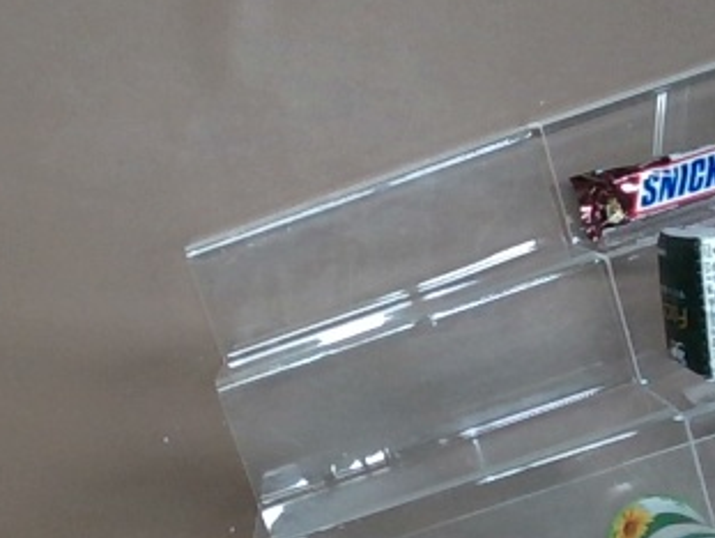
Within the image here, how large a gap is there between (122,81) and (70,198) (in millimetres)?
82

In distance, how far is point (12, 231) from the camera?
582 millimetres

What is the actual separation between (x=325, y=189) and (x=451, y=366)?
0.463 feet

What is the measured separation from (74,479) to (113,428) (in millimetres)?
46

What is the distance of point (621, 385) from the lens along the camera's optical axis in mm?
601

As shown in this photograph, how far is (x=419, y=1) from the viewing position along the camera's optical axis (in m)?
0.58

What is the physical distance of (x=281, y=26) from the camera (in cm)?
57.4

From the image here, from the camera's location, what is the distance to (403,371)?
1.957 feet

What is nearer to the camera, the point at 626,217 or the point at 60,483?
the point at 626,217

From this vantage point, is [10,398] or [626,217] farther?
[10,398]

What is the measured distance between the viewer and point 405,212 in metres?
0.58

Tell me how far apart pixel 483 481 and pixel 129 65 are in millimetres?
337

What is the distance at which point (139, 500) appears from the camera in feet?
1.98

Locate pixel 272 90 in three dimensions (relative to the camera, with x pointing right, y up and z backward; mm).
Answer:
(-54, 112, -578)

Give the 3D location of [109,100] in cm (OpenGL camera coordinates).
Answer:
(-15.8, 10.8, -57.6)

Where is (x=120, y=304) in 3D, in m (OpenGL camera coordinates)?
(-0.155, -0.023, -0.589)

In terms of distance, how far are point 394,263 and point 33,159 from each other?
242mm

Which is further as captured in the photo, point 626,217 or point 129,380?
point 129,380

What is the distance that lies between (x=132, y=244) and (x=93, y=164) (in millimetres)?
57

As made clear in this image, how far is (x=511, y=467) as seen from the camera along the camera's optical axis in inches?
21.24

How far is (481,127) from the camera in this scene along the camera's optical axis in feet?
1.92
